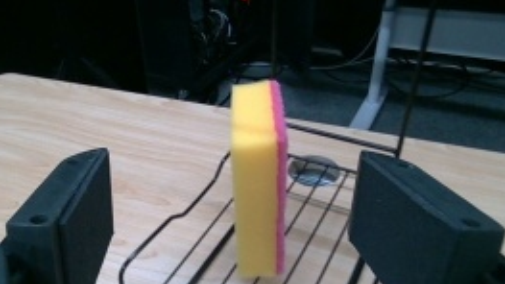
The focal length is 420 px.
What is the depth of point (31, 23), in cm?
143.5
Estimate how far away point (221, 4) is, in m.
1.793
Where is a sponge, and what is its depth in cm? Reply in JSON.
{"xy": [258, 114], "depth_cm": 23.4}
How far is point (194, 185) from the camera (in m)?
0.413
